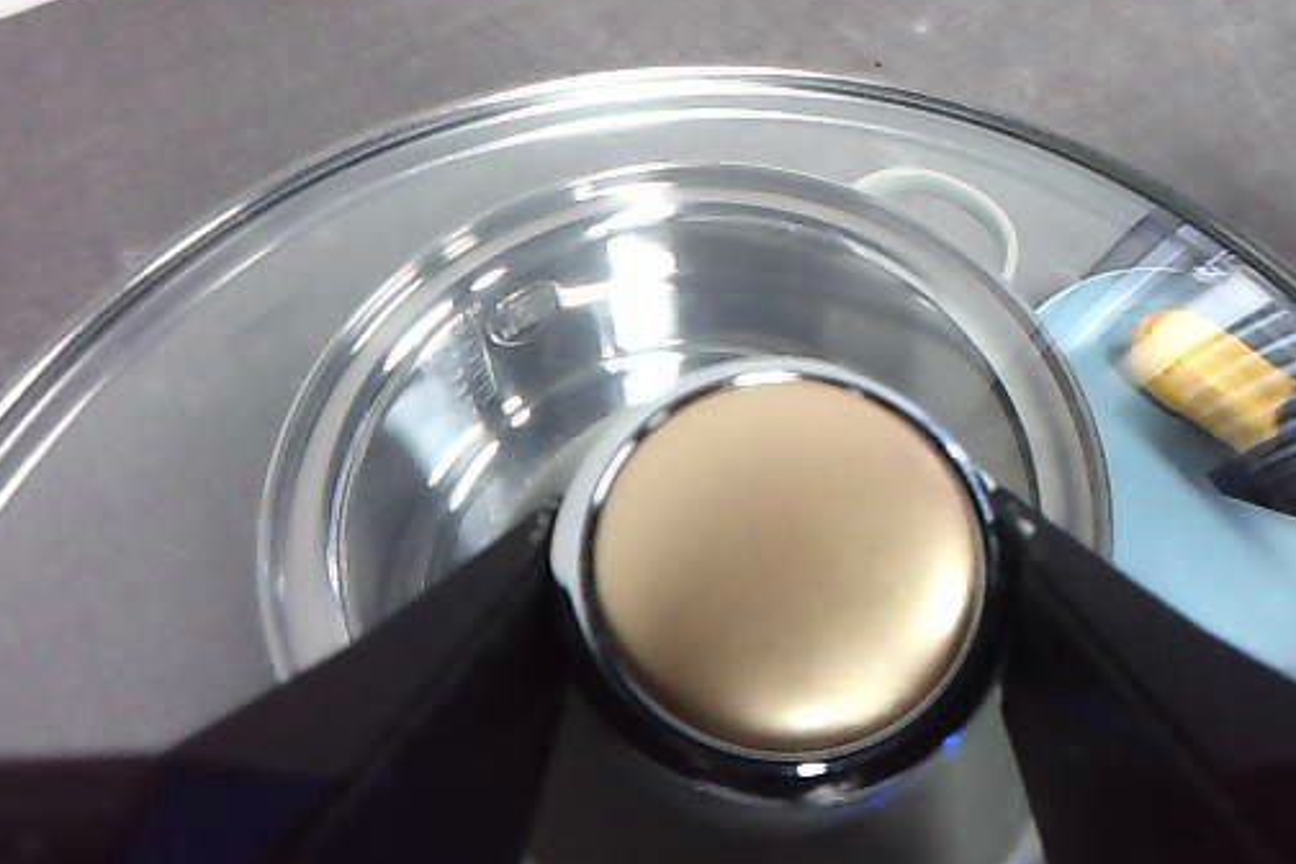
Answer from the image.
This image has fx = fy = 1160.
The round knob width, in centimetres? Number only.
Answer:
3.5
